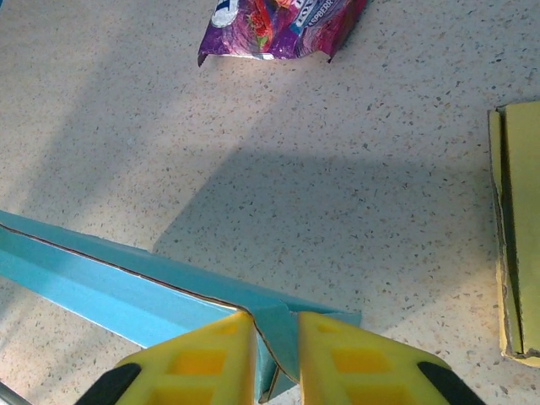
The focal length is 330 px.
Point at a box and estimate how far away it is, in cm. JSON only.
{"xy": [515, 122], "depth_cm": 17.8}
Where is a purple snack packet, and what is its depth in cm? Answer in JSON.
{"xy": [248, 29], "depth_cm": 28.8}
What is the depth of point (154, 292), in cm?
12.7
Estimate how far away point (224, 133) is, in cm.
30.6
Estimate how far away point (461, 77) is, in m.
0.229
